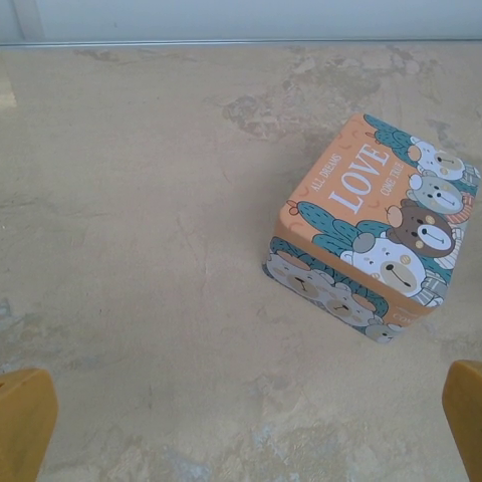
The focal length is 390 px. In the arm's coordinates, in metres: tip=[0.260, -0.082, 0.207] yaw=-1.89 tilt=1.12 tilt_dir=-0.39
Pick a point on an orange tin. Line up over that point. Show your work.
Orange tin: at (368, 240)
Going straight down, the gripper lands at: (197, 476)
Offset right in the picture ≈ 0.107 m
Offset up in the picture ≈ 0.144 m
Picture right, in the arm's axes = (cos(yaw), sin(yaw)) = (cos(-1.89), sin(-1.89)) = (-0.314, -0.949)
Picture up, in the arm's axes = (-sin(yaw), cos(yaw)) = (0.949, -0.314)
Move = offset right × picture right + offset up × picture up = 0.107 × (-0.314, -0.949) + 0.144 × (0.949, -0.314) = (0.103, -0.147) m
Target = tip + move = (0.260, -0.082) + (0.103, -0.147) = (0.363, -0.229) m
Length of the move = √(0.103² + (-0.147)²) = 0.179 m
Lined up before moving (within 0.02 m)? 0.179 ≥ 0.02, so no
